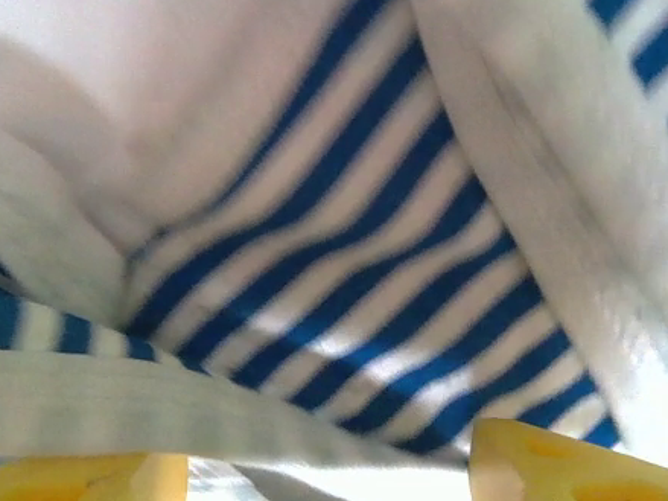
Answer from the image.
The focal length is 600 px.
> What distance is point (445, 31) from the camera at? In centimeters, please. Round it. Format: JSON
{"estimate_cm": 8}
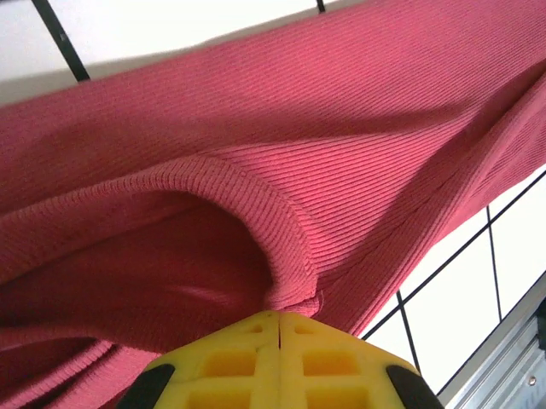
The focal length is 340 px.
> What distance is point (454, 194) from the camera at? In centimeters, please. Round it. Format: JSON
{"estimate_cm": 15}
